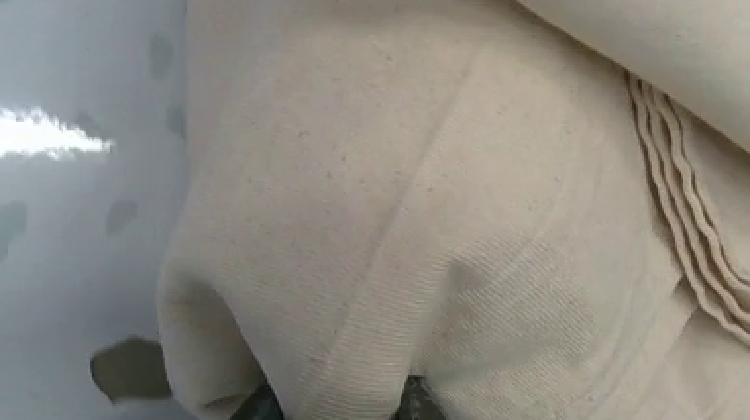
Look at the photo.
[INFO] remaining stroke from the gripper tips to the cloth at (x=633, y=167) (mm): 46
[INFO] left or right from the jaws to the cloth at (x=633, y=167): right
